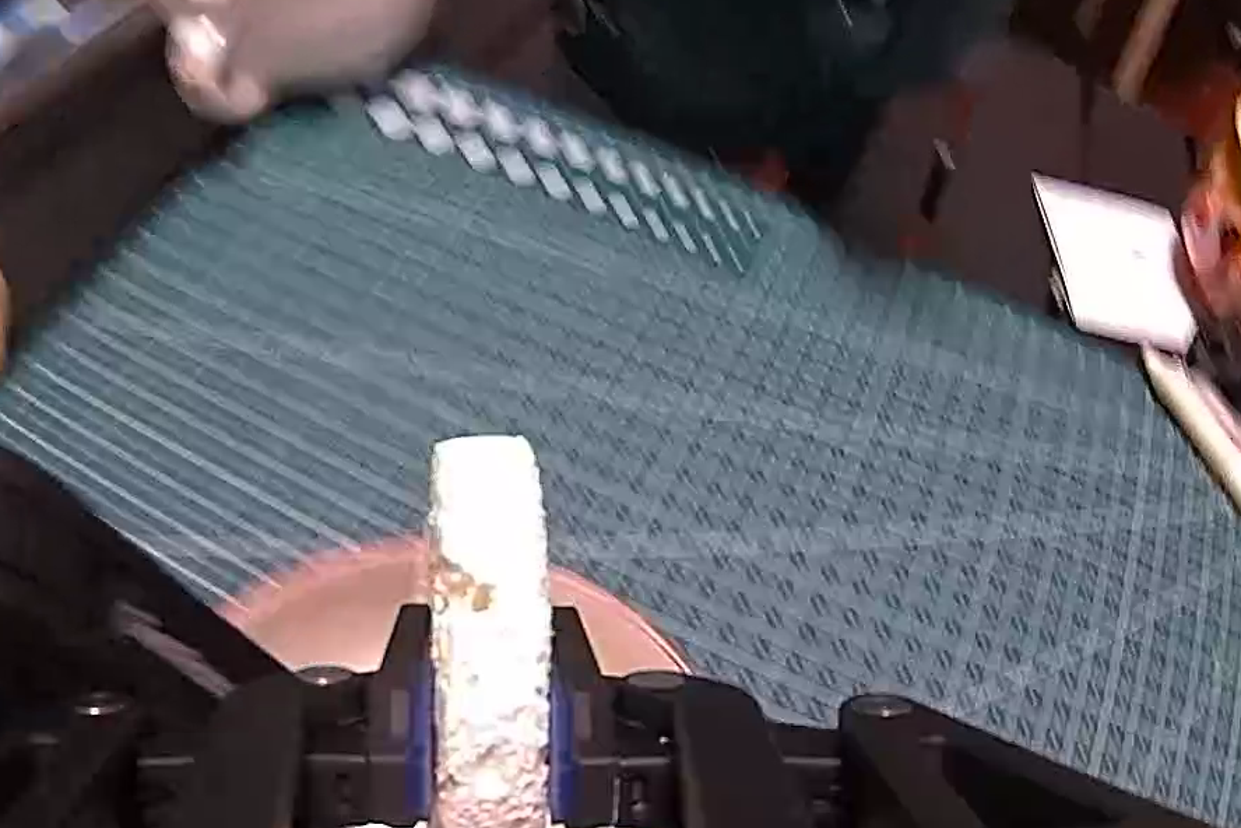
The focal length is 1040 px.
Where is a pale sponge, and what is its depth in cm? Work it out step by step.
Pixel: (482, 534)
Opposite edges: (433, 657), (548, 657)
Size in the image = 548 − 433 = 115 px
Physical size ≈ 1.2 cm
Distance from the camera = focal length × physical size / size in the image = 1040 × 1.2 / 115 = 10.9 cm
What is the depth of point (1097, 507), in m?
0.289
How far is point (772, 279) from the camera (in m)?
0.338
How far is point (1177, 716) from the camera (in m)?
0.246
